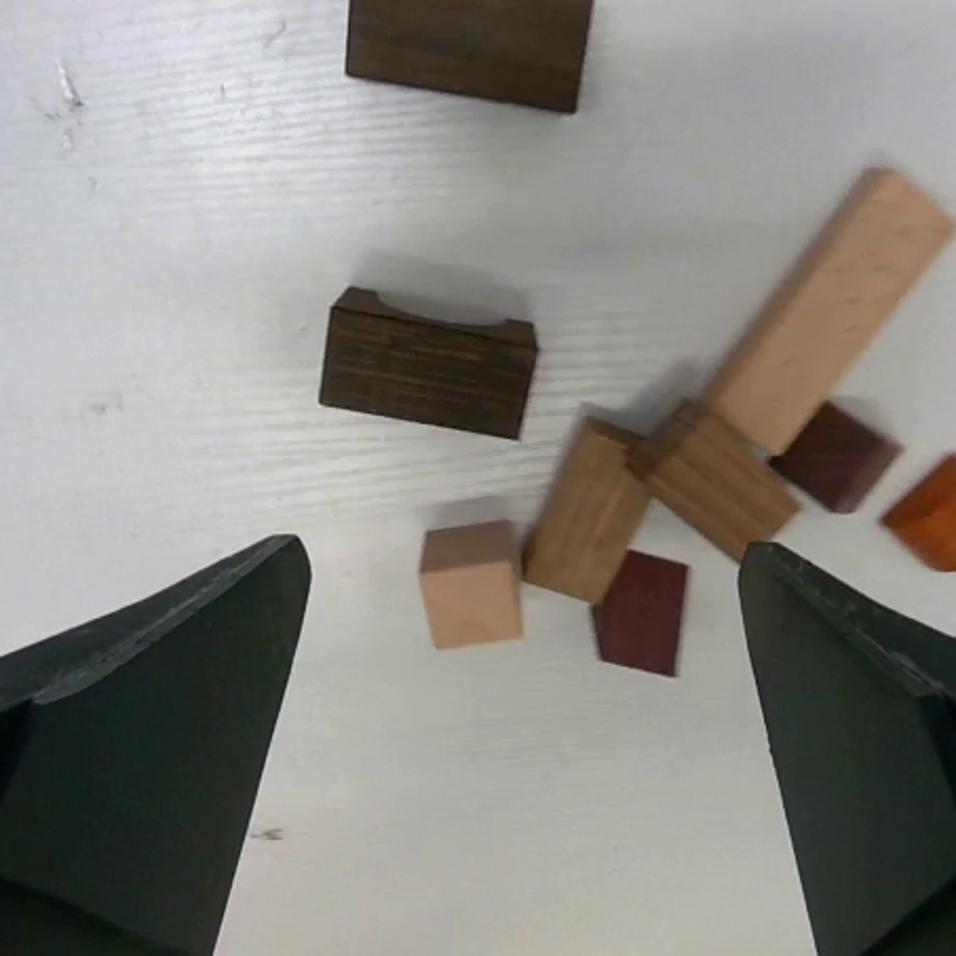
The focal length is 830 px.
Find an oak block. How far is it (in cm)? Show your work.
Position in the image: (395, 364)
Edges: (327, 344), (530, 381)
Span in the image = sqrt((530 - 327)**2 + (381 - 344)**2) = 206 px
Physical span ~ 5.8 cm
Depth = focal length * physical span / span in the image = 830 * 5.8 / 206 = 23.4 cm
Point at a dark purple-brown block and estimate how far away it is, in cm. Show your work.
Position in the image: (638, 617)
Edges: (631, 665), (643, 554)
Span in the image = sqrt((643 - 631)**2 + (665 - 554)**2) = 112 px
Physical span ~ 3.9 cm
Depth = focal length * physical span / span in the image = 830 * 3.9 / 112 = 28.9 cm
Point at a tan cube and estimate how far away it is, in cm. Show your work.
Position in the image: (469, 564)
Edges: (463, 526), (479, 643)
Span in the image = sqrt((479 - 463)**2 + (643 - 526)**2) = 118 px
Physical span ~ 4.0 cm
Depth = focal length * physical span / span in the image = 830 * 4.0 / 118 = 28.1 cm
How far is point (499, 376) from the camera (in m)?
0.238
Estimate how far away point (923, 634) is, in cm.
9.8
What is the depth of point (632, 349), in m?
0.268
